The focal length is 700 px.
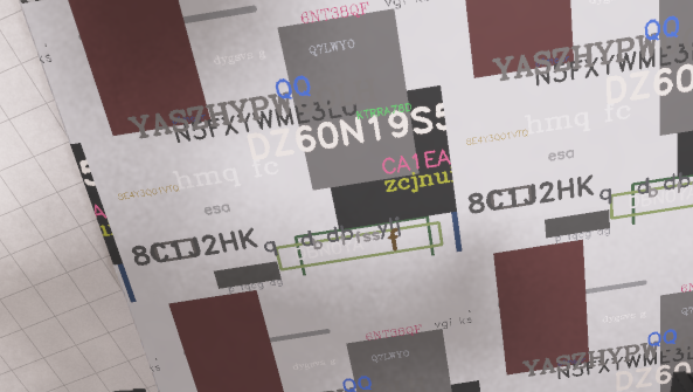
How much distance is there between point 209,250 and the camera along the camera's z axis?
0.217 metres

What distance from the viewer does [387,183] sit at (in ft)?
0.679

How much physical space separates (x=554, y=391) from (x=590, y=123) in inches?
3.77

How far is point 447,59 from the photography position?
0.629 feet

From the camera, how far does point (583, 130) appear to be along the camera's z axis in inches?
7.83

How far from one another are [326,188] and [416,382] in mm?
76

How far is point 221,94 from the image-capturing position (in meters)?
0.198

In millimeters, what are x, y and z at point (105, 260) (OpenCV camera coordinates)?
(-85, 23, 256)

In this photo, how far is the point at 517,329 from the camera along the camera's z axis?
22.6 centimetres

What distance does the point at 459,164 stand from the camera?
0.204 m

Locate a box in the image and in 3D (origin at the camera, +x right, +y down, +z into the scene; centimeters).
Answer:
[435, 169], at (2.6, -0.8, 20.5)

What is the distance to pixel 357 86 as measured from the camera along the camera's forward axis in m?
0.196

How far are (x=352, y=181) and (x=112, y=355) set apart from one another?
0.128 m

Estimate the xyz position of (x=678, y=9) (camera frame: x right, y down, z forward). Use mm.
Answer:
(90, -51, 185)
